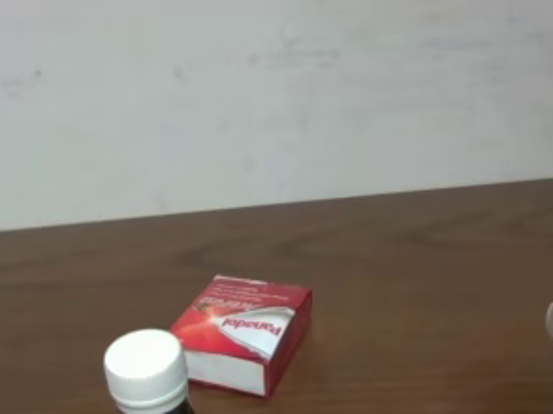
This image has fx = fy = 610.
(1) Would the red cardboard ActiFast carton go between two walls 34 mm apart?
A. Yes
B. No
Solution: B
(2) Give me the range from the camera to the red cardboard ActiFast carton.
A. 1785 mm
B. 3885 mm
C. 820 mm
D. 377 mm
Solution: D
